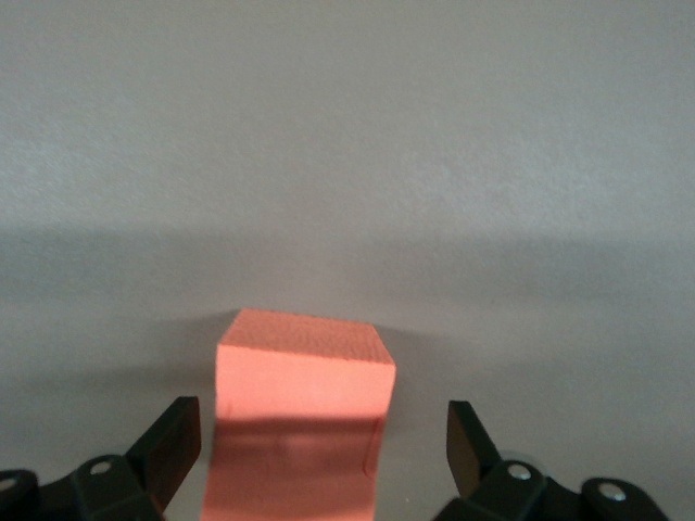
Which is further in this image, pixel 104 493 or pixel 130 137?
pixel 130 137

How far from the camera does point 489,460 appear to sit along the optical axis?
0.115m

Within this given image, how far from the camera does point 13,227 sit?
0.176 metres

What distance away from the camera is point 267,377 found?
5.14 inches

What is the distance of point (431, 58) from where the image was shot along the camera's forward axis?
0.183 m

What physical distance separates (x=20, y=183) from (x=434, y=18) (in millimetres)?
189

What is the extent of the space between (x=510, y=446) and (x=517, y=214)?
0.113 m

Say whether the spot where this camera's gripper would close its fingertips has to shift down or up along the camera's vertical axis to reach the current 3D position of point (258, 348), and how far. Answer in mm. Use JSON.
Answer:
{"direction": "up", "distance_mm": 36}

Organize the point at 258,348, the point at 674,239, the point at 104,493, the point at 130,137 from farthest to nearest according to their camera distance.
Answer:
the point at 674,239 > the point at 130,137 > the point at 258,348 > the point at 104,493

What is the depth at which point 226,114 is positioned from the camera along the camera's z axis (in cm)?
17.8

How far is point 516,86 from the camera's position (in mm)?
188

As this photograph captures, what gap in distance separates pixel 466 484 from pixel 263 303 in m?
0.108

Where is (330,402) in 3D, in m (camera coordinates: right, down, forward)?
(-0.006, 0.044, 0.134)

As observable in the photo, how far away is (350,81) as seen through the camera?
18.1 cm

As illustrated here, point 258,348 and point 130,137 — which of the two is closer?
point 258,348

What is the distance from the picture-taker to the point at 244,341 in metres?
0.137

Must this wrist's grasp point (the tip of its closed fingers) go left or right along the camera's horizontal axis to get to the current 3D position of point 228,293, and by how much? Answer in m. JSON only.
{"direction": "left", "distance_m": 0.044}

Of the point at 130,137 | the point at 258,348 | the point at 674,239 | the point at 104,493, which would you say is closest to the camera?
the point at 104,493

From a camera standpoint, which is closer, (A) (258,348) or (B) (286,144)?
(A) (258,348)

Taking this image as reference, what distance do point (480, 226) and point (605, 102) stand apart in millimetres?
81

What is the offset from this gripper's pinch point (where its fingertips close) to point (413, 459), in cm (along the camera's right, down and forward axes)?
(4.0, 3.1, 3.6)

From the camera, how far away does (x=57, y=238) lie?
0.582ft

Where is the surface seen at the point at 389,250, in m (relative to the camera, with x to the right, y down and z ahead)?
(0.017, -0.007, 0.190)

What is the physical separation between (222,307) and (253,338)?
1.93 inches

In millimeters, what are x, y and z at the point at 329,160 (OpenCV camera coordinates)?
(-9, -46, 184)

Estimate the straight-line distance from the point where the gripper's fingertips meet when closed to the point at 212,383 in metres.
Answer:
0.058

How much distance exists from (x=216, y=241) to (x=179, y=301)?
0.031m
